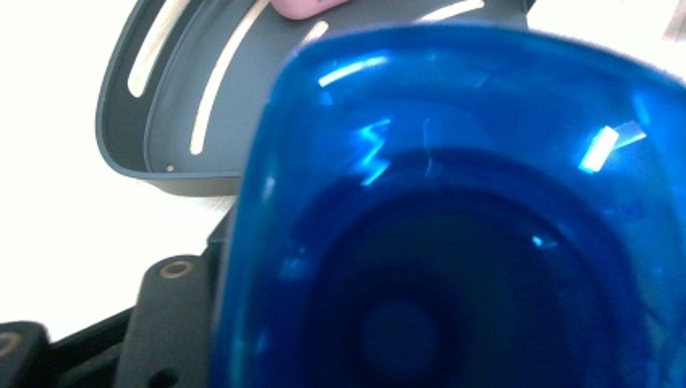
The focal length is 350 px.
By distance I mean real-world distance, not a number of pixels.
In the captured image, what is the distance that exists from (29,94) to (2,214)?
0.236ft

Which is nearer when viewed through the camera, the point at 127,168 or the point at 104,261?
the point at 127,168

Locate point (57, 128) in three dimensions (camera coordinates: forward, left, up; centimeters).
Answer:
(20.3, 16.7, 3.9)

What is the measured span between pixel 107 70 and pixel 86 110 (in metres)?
0.060

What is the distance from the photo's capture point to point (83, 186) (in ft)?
0.643

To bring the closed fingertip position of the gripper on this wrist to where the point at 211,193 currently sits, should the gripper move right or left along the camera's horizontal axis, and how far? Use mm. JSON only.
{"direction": "left", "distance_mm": 78}

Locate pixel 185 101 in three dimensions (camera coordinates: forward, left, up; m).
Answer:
(0.201, 0.091, 0.054)

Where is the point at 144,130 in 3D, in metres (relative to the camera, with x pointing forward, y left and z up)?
(0.193, 0.110, 0.036)

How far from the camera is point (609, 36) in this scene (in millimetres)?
202

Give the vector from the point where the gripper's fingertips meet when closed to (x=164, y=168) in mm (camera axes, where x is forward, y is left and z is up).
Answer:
(80, 109, 22)

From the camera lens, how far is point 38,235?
19.2 cm

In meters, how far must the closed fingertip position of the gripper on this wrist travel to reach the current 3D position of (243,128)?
0.115

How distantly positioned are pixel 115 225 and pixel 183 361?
0.177 m

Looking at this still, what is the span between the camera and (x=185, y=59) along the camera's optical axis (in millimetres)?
205

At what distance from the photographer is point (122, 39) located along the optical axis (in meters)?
0.166

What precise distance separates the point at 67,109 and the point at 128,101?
0.193ft

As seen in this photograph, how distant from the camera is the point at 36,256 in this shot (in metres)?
0.190

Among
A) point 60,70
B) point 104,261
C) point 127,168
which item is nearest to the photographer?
point 127,168

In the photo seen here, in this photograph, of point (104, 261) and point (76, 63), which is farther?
point (76, 63)

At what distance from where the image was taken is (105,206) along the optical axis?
0.194m

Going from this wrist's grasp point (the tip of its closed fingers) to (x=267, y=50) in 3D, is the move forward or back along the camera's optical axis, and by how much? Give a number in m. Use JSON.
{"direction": "forward", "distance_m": 0.093}

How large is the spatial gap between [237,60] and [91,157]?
0.100 meters

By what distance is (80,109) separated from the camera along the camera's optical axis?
20.5cm

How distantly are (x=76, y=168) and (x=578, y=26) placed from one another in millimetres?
301

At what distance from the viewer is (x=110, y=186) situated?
0.642 feet

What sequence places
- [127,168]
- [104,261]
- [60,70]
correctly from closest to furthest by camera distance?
[127,168] → [104,261] → [60,70]
